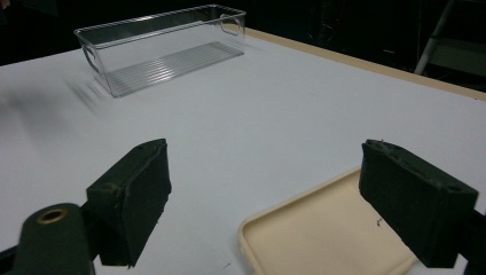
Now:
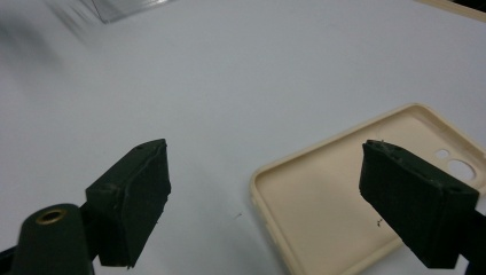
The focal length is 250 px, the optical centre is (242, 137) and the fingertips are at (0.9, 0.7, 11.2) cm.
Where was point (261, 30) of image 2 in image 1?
[252, 98]
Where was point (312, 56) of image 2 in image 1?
[296, 119]
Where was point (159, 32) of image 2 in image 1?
[163, 103]
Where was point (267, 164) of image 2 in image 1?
[254, 214]
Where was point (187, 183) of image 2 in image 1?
[175, 229]
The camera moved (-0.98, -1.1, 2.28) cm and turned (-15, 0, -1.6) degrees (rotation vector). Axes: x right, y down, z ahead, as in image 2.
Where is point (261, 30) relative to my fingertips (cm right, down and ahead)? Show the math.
Match in image 1: (252, 98)
Lens distortion: small
With the camera's turn undone = (252, 98) rotated by (15, 0, 1.6) degrees = (255, 27)
Parallax in x = 255 − 261 = -6 px, too small to triangulate
Depth by eye ≈ 29.3 cm
Right of the camera = (x − centre x) × depth / focal length = (261 − 242) × 29.3 / 250 = 2.2 cm
Down from the camera = (y − centre y) × depth / focal length = (30 − 137) × 29.3 / 250 = -12.5 cm
Offset = (right, down, depth) − fingertips = (2.2, -12.5, 29.3) − (0.9, 0.7, 11.2) = (1.3, -13.2, 18.1) cm
Would closing now pinch that exact spot? no
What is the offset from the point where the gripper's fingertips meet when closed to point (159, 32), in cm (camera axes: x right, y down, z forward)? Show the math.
Match in image 1: (163, 103)
Lens distortion: small
With the camera's turn undone = (163, 103) rotated by (15, 0, 1.6) degrees = (159, 30)
Parallax in y = 30 − 32 = -2 px, too small to triangulate
Depth by eye ≈ 28.9 cm
Right of the camera = (x − centre x) × depth / focal length = (159 − 242) × 28.9 / 250 = -9.6 cm
Down from the camera = (y − centre y) × depth / focal length = (32 − 137) × 28.9 / 250 = -12.1 cm
Offset = (right, down, depth) − fingertips = (-9.6, -12.1, 28.9) − (0.9, 0.7, 11.2) = (-10.5, -12.8, 17.7) cm
Would closing now pinch that exact spot? no
